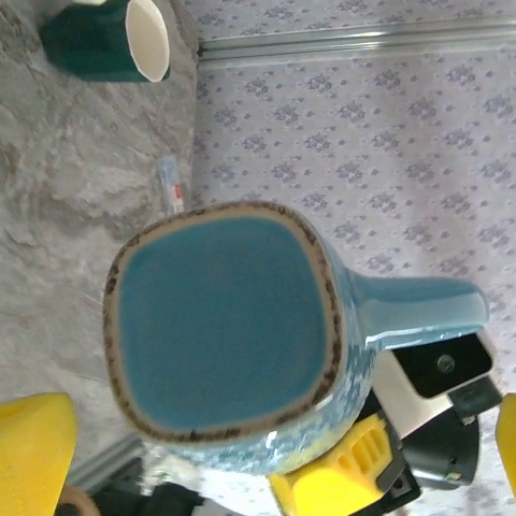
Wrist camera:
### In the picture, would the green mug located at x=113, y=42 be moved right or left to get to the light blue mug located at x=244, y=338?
Right.

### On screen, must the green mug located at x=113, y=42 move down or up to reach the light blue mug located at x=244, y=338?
Down.

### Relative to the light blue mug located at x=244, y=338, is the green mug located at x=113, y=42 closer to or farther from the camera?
Farther.

